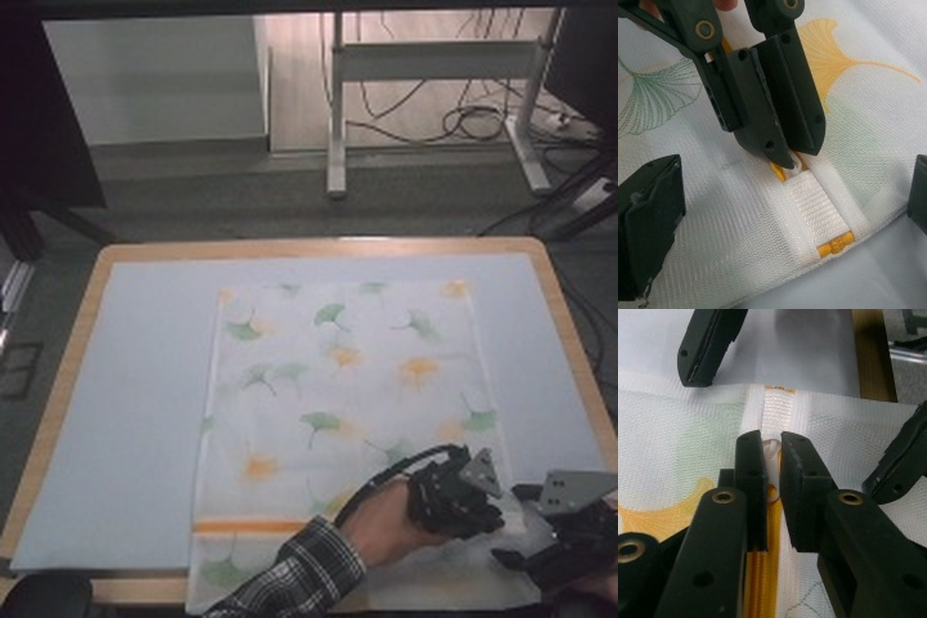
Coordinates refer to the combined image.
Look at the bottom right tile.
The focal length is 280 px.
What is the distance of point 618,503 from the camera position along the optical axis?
9.7 centimetres

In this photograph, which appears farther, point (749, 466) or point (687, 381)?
point (687, 381)

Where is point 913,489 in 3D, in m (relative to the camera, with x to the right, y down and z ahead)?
(0.059, 0.011, 0.121)

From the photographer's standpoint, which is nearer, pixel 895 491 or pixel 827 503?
pixel 827 503

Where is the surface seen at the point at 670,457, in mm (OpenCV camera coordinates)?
(-41, -2, 108)

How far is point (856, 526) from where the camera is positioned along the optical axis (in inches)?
2.29

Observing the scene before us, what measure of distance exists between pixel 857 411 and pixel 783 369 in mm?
42

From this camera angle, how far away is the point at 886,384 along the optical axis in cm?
14.6

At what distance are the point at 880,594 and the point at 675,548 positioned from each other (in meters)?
0.041

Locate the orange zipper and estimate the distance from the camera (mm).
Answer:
[762, 565], 96 mm

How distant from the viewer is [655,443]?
10.9cm

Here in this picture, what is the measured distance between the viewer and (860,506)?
0.064 meters

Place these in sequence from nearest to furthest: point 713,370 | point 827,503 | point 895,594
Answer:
point 895,594 → point 827,503 → point 713,370

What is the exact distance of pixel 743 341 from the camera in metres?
0.140

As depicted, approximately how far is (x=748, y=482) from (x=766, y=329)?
10.6 cm

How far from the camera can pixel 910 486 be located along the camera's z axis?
0.100 metres

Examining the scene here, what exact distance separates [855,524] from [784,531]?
4.6 centimetres

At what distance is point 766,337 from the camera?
0.144 m
